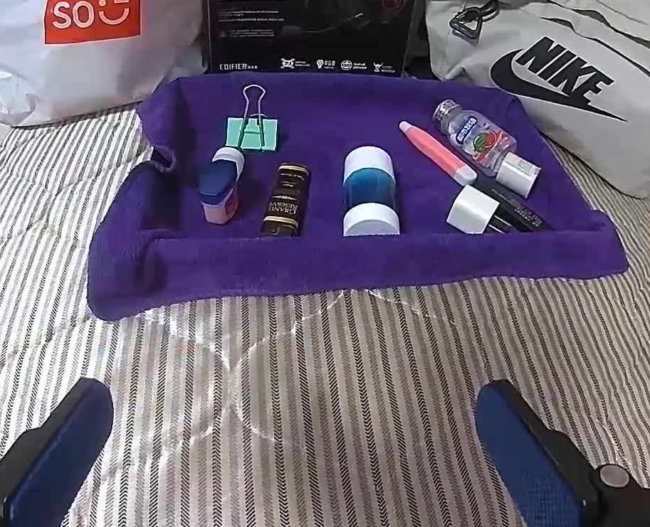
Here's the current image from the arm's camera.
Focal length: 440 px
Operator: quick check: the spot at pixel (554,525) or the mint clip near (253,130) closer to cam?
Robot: the spot at pixel (554,525)
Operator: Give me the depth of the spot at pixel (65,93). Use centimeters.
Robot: 33.1 cm
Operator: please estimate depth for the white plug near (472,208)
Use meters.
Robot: 0.292 m
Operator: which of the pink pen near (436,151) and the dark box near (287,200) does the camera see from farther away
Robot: the pink pen
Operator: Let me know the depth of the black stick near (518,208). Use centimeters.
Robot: 31.7 cm
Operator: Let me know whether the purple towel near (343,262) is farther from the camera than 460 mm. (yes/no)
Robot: no
